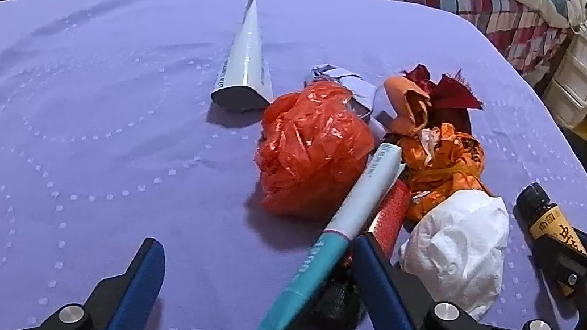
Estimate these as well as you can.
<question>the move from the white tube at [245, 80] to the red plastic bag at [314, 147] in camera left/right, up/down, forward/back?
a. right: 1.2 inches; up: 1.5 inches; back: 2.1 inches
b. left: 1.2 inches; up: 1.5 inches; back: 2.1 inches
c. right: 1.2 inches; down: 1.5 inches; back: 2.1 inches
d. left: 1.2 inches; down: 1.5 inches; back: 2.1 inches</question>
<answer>c.</answer>
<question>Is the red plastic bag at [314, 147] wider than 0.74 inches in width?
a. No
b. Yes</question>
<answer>b.</answer>
